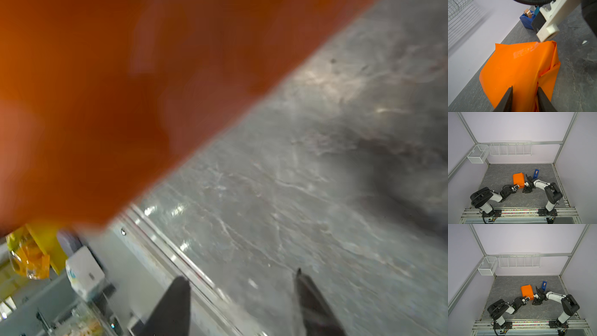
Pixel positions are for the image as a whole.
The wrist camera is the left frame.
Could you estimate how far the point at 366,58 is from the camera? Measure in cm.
About 7.5 centimetres.
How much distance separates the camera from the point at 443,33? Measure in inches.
About 2.4 inches.
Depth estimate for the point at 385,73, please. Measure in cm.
About 7.3 centimetres.
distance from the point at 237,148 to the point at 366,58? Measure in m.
About 0.073 metres.
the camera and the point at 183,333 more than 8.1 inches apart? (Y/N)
N.
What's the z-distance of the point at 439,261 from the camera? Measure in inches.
About 3.7 inches.
